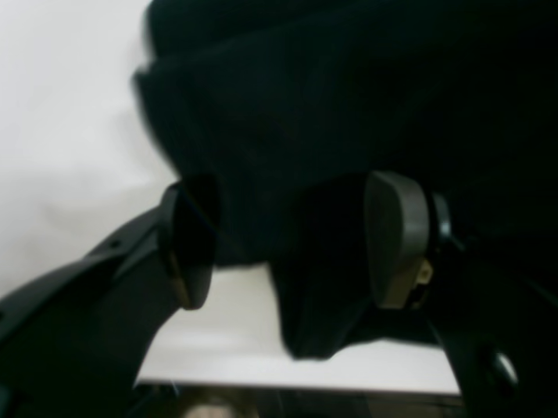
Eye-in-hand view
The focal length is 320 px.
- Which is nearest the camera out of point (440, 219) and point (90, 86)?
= point (440, 219)
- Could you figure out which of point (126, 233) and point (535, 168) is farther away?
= point (535, 168)
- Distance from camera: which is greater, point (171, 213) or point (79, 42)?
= point (79, 42)
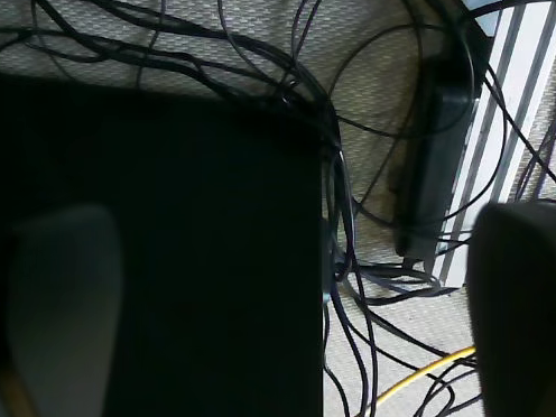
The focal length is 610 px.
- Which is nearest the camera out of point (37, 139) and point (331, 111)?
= point (37, 139)
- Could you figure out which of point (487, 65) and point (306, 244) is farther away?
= point (487, 65)
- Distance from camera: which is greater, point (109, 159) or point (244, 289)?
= point (109, 159)
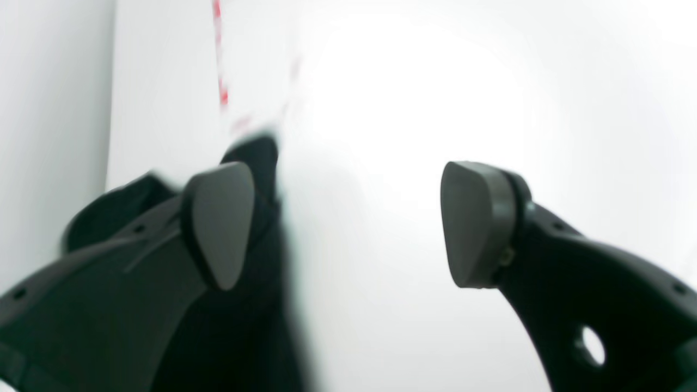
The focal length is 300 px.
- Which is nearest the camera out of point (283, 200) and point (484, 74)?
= point (484, 74)
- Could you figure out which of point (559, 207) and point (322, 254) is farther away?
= point (322, 254)
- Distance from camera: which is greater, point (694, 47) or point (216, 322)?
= point (216, 322)
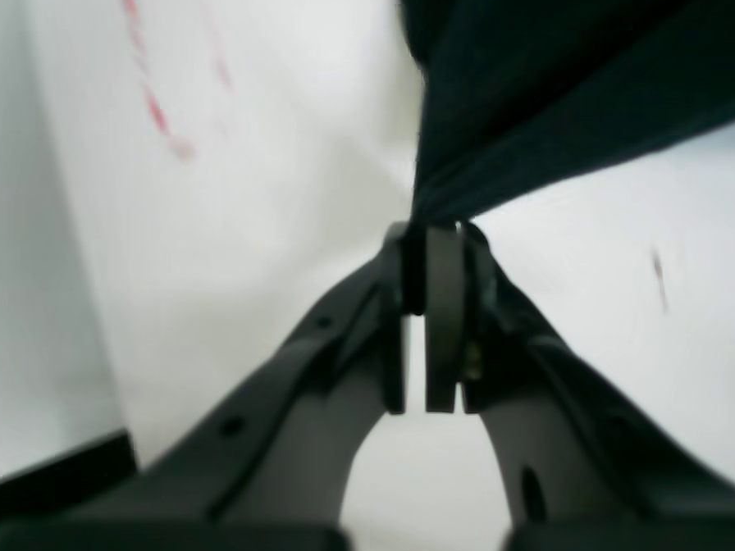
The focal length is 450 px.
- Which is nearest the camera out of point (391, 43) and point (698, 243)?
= point (698, 243)
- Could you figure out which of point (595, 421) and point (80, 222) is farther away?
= point (80, 222)
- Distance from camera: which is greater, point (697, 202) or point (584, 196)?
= point (584, 196)
